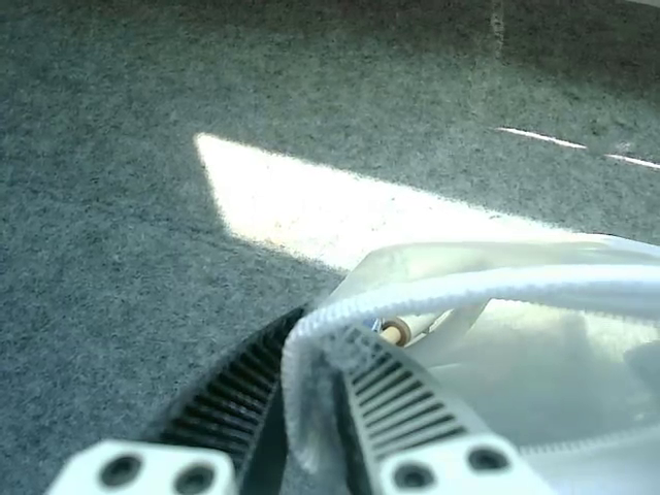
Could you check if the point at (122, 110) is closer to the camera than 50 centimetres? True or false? True
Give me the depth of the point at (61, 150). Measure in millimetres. 281 millimetres
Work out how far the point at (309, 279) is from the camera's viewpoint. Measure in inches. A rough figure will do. 10 inches
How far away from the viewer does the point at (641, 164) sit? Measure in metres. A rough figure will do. 0.29 metres
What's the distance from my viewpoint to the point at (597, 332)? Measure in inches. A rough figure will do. 10 inches
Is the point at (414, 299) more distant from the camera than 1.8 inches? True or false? True
